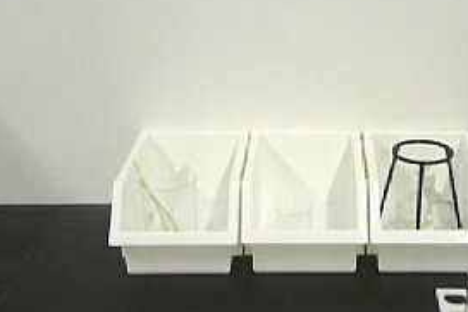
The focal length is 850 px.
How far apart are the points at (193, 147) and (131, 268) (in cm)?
22.3
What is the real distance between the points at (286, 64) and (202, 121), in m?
0.145
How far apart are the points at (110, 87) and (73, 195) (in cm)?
17.8
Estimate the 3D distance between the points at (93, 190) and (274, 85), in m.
0.309
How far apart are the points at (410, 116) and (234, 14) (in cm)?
28.1
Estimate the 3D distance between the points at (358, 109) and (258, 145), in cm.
15.0
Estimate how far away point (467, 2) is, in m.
1.138
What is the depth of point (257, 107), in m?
1.197
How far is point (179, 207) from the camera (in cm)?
117.6
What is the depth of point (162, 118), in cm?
119.8
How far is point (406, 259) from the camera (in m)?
1.056
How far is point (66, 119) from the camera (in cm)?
119.9
